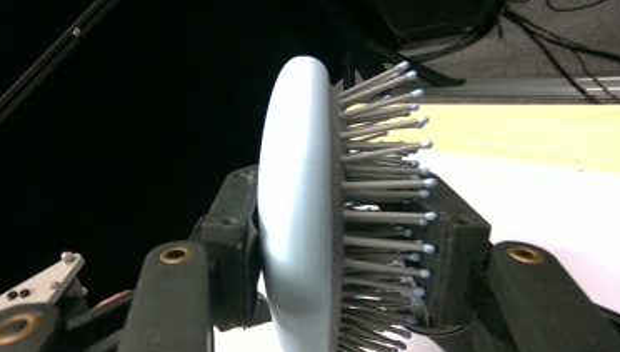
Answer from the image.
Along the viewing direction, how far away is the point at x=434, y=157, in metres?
0.467 m.
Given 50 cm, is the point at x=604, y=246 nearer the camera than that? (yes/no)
Yes.
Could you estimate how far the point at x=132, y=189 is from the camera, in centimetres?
111.6 cm.
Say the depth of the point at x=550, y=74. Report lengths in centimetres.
121.8 cm.
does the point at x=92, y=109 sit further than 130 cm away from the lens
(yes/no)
No.
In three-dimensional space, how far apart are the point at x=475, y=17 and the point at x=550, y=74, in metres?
0.423 m.
